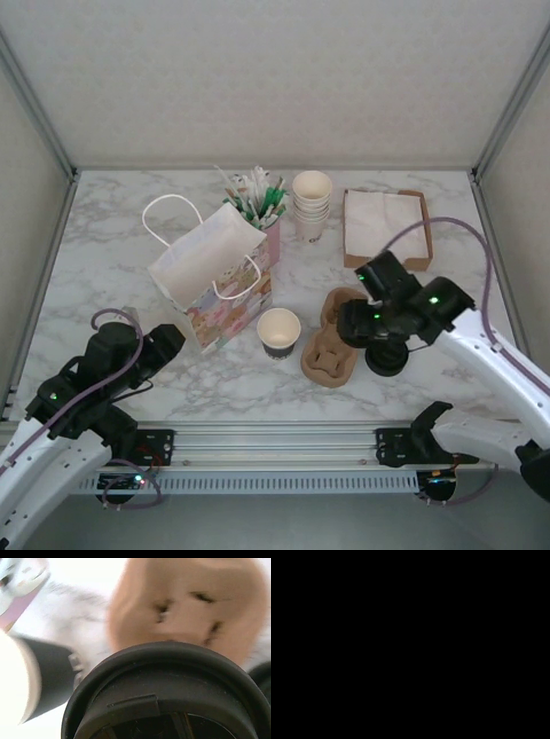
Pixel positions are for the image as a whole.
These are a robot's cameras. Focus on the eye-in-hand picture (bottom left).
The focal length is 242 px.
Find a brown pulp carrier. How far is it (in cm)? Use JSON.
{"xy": [193, 588], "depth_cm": 19.8}
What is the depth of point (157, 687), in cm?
7.8
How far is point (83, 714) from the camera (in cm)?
9.8
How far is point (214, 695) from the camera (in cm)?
7.8
